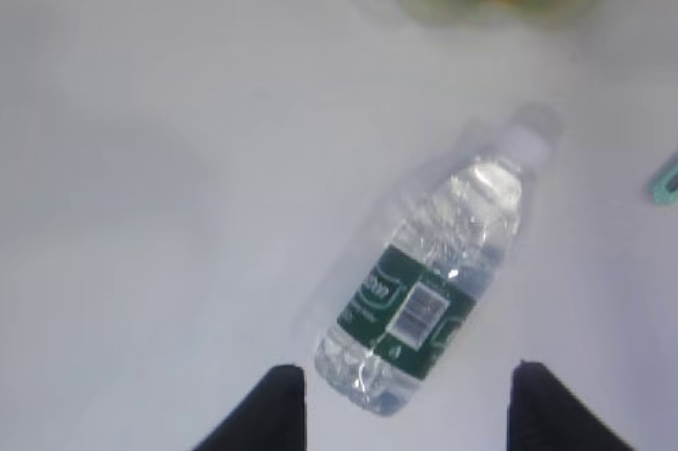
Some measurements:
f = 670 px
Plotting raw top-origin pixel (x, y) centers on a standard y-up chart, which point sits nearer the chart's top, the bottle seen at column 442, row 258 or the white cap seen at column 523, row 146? the bottle
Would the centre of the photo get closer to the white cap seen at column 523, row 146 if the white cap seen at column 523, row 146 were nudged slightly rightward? no
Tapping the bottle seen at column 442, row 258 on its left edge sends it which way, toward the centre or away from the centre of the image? away from the centre
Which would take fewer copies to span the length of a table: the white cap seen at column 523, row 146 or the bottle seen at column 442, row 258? the bottle
